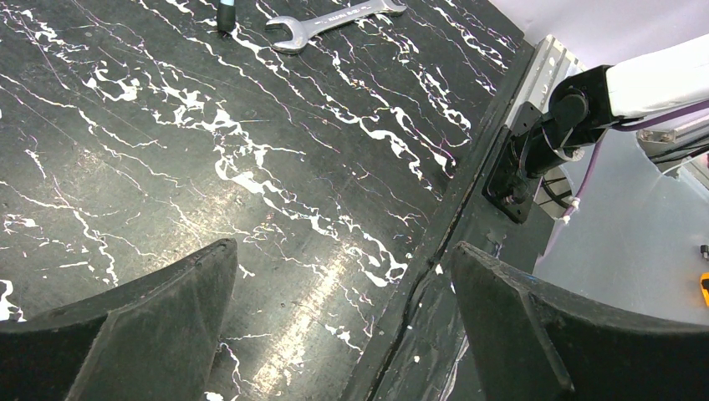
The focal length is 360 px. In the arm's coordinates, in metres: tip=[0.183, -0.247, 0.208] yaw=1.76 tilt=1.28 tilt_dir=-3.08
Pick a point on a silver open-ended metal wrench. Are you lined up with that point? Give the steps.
Silver open-ended metal wrench: at (303, 29)
Spot straight below the gripper: (258, 299)
Offset right in the picture ≈ 0.021 m
Offset up in the picture ≈ 0.308 m
Picture right, in the arm's axes = (cos(yaw), sin(yaw)) = (cos(1.76), sin(1.76)) = (-0.188, 0.982)
Picture up, in the arm's axes = (-sin(yaw), cos(yaw)) = (-0.982, -0.188)
Move = offset right × picture right + offset up × picture up = 0.021 × (-0.188, 0.982) + 0.308 × (-0.982, -0.188) = (-0.306, -0.037) m
Target = tip + move = (0.183, -0.247) + (-0.306, -0.037) = (-0.123, -0.284) m
Length of the move = √((-0.306)² + (-0.037)²) = 0.308 m
Lined up (within 0.02 m)? 0.308 ≥ 0.02, so no
